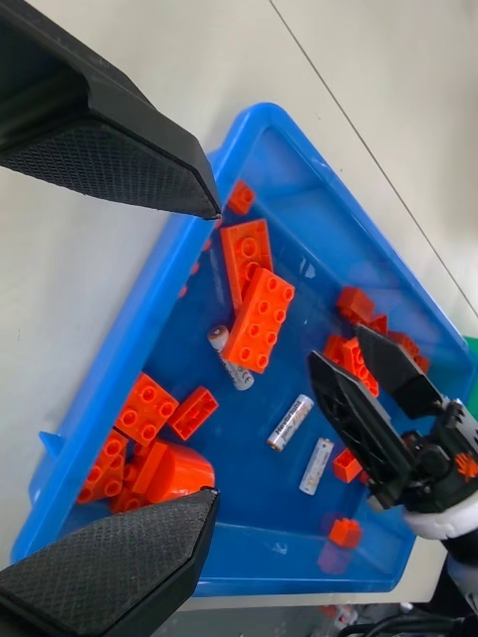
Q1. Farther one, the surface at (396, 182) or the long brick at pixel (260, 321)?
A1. The surface at (396, 182).

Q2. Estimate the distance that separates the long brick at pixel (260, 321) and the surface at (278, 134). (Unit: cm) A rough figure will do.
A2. Approx. 10 cm.

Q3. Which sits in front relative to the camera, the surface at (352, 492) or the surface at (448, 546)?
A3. The surface at (448, 546).

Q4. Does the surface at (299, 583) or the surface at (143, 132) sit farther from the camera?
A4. The surface at (299, 583).

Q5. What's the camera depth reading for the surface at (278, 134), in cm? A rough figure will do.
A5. Approx. 18 cm.

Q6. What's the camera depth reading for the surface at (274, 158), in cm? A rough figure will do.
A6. Approx. 20 cm.

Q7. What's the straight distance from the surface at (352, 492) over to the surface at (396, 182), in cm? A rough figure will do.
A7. Approx. 28 cm.

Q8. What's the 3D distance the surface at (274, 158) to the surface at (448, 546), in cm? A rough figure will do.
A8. Approx. 22 cm.

